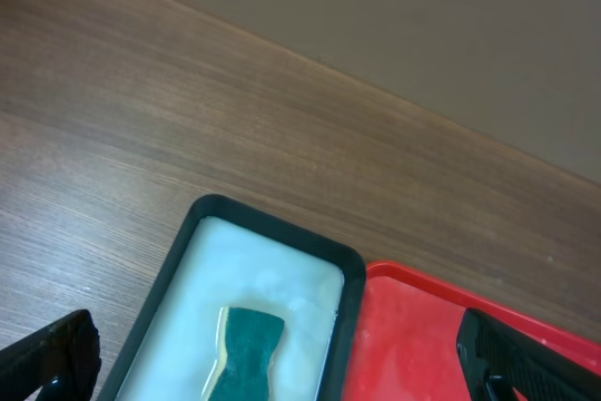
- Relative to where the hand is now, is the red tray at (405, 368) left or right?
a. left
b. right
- b
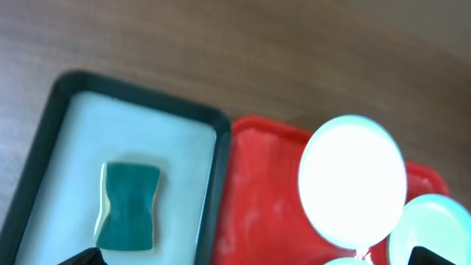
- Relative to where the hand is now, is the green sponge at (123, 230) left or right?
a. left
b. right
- a
